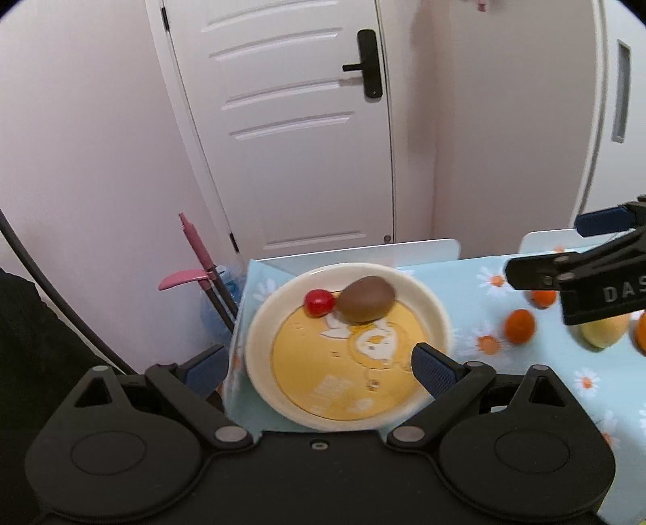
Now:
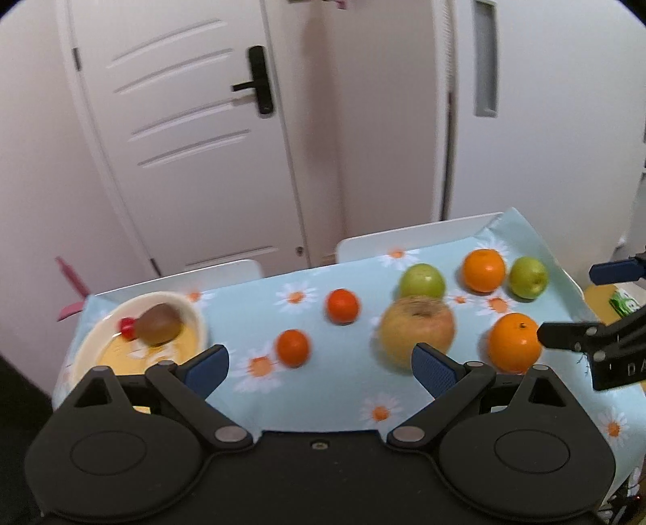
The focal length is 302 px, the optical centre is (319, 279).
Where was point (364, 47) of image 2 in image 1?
[500, 51]
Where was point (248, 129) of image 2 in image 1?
[352, 110]
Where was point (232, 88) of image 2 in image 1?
[342, 68]
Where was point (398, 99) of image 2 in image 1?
[543, 109]
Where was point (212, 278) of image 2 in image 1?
[412, 254]
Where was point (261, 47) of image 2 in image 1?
[373, 31]
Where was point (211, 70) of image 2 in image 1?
[319, 47]
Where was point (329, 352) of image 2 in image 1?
[540, 332]
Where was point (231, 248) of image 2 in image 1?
[318, 230]
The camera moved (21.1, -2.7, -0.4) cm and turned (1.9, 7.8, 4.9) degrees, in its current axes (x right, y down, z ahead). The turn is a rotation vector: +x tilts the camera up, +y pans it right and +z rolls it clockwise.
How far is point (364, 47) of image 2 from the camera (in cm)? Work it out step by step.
In image 1: (500, 51)
Lens distortion: too large to triangulate
Estimated depth ≈ 53.0 cm
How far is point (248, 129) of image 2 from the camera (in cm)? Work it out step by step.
In image 1: (352, 110)
Lens distortion: too large to triangulate
Estimated depth ≈ 104.6 cm
